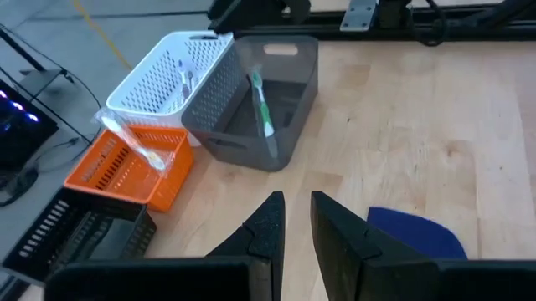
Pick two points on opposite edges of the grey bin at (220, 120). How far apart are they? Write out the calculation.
Actual size: about 20.7 cm
Edge pixels: (226, 161), (277, 36)
Apparent size = sqrt((277 - 226)^2 + (161 - 36)^2) = 135 px
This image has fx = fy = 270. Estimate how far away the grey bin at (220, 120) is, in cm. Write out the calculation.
Depth = focal length * actual size / apparent size = 270 * 20.7 / 135 = 41.4 cm
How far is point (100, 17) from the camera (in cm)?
324.7
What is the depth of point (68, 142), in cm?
193.3
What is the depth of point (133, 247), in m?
0.307
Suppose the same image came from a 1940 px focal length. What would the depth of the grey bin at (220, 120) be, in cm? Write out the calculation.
Depth = focal length * actual size / apparent size = 1940 * 20.7 / 135 = 297.5 cm
